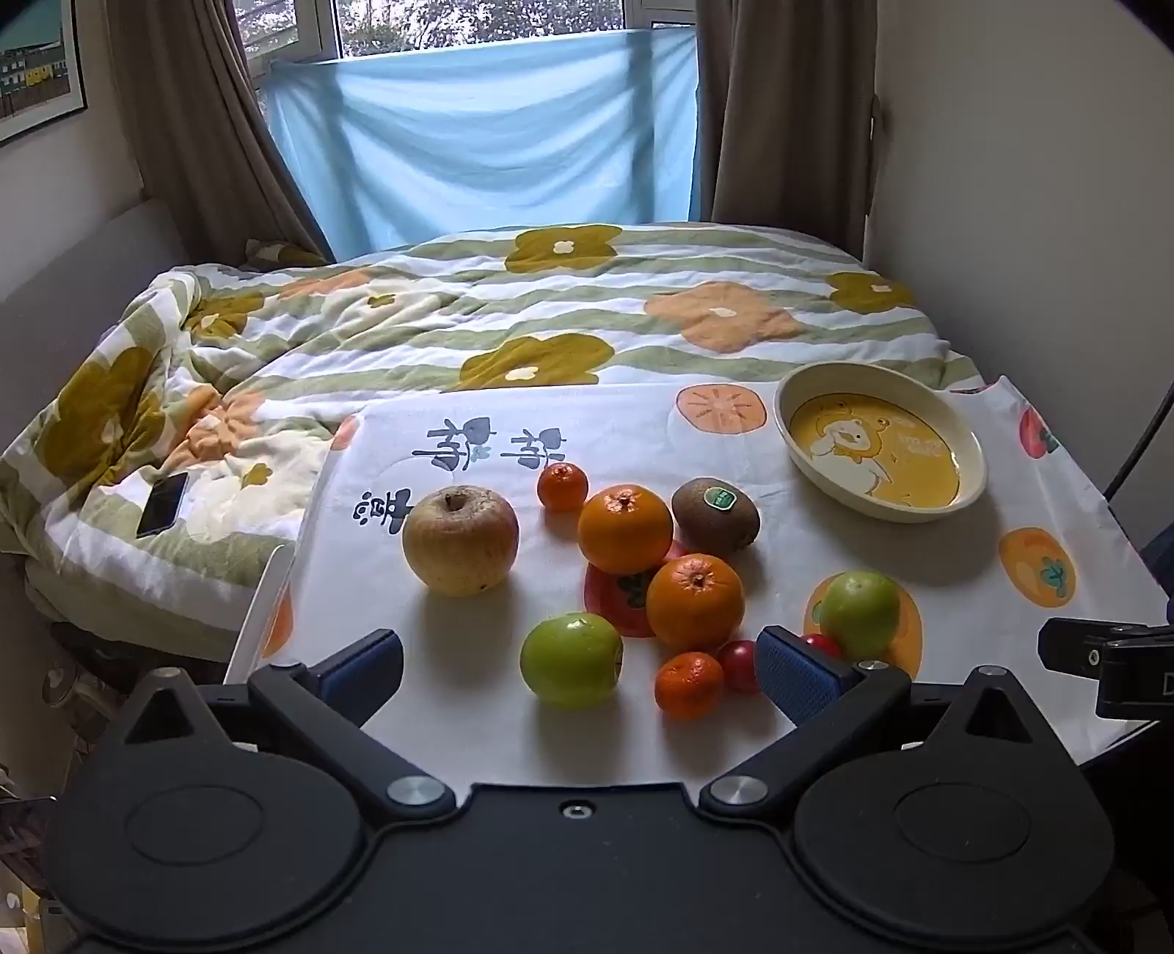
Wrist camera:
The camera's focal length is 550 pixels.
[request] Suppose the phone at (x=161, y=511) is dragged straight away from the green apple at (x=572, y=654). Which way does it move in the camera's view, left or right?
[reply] left
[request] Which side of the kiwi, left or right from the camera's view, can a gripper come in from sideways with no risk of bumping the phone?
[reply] right
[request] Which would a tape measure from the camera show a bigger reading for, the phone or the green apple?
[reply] the phone
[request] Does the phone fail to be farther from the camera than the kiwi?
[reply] no
